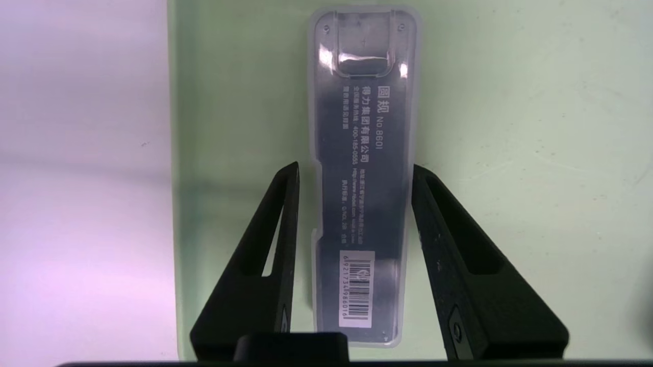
(1) Tell me the distance from the viewpoint to the spot at pixel [21, 264]. (Unit: centimetres) Roughly is fine. Number only.
Solution: 14
(2) From the camera's point of view, which is nearer: the spot at pixel [40, 335] or the spot at pixel [120, 86]?
Solution: spot at pixel [120, 86]
(3) Guess how far the spot at pixel [235, 288] is from the lens. (Unit: centimetres) Roughly is fine. Number only.
Solution: 8
(4) Distance, the spot at pixel [535, 262] to the spot at pixel [318, 86]? (Unit: centimetres) Roughly is fine. Number only.
Solution: 10
(5) Estimate the camera's range to the spot at pixel [318, 86]. (Unit: centimetres) Roughly is fine. Number only.
Solution: 11
